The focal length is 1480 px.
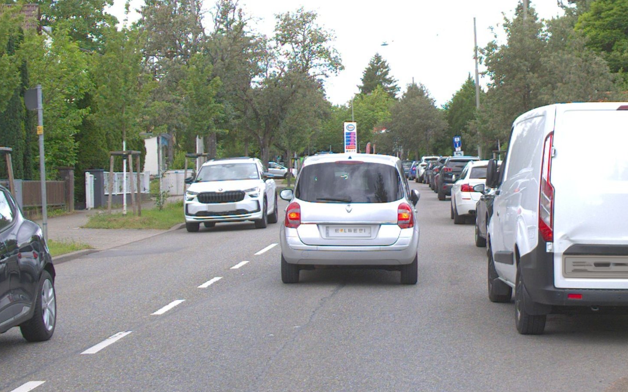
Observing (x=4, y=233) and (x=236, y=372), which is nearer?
(x=236, y=372)

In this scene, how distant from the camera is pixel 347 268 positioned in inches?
663

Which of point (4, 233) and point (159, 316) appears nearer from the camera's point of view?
point (4, 233)

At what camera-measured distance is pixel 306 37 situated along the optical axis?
7345 centimetres

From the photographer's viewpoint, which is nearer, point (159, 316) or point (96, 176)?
point (159, 316)

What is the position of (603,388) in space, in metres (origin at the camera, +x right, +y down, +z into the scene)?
(1.95, 1.29, 9.97)

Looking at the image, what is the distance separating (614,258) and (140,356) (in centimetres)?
382

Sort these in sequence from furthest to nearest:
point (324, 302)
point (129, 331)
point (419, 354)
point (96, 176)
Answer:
point (96, 176) > point (324, 302) > point (129, 331) > point (419, 354)

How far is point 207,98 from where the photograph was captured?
48.7 m

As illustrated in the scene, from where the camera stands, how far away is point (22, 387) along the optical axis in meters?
10.2

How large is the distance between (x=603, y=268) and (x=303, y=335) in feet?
9.13

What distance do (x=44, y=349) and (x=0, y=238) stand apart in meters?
1.79

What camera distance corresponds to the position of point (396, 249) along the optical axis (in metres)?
16.8

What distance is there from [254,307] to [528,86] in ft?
122

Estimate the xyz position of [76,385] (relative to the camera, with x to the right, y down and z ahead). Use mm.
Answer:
(-1607, 1275, 10055)

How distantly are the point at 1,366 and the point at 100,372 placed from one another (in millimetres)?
1113

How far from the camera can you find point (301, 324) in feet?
45.4

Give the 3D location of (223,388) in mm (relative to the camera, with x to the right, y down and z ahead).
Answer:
(-612, 1294, 10021)

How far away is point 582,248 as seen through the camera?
11.8 metres

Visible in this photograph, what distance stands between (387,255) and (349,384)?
21.7 feet

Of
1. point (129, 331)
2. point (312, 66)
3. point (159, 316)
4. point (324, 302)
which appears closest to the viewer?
point (129, 331)

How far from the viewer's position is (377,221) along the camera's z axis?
16837 mm

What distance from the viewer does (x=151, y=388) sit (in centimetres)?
1015
